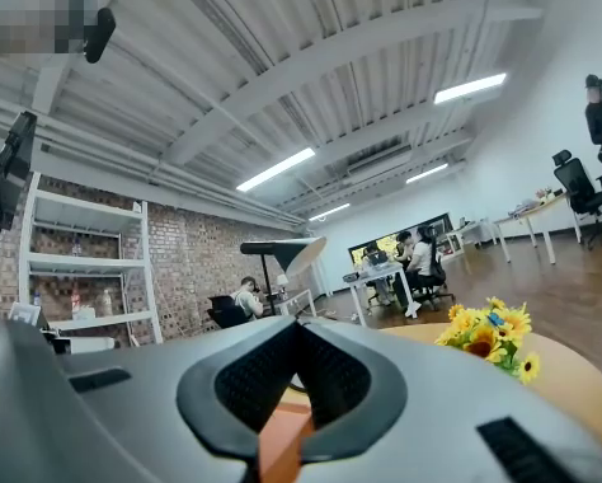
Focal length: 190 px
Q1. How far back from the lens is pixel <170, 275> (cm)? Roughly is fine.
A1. 261cm

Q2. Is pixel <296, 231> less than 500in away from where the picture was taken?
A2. yes

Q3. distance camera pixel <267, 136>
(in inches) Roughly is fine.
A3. 106in

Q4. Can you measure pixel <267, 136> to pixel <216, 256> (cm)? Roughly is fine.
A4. 242cm

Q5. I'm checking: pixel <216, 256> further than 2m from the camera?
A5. yes

